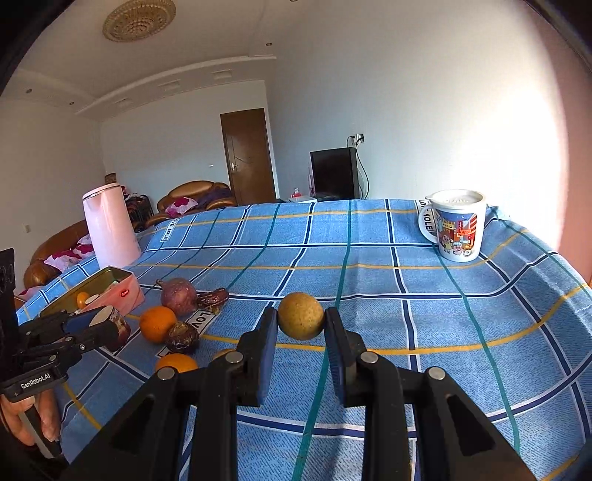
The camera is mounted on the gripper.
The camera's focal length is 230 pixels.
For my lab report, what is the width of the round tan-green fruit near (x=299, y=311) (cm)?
About 2.3 centimeters.
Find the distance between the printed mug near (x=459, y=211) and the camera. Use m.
About 0.253 meters.
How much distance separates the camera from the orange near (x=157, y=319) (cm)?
About 20.6 centimeters.
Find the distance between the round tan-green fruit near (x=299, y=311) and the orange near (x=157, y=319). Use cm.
About 18.6 centimeters.
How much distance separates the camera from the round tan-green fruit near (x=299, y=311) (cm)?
About 11.0 centimeters.
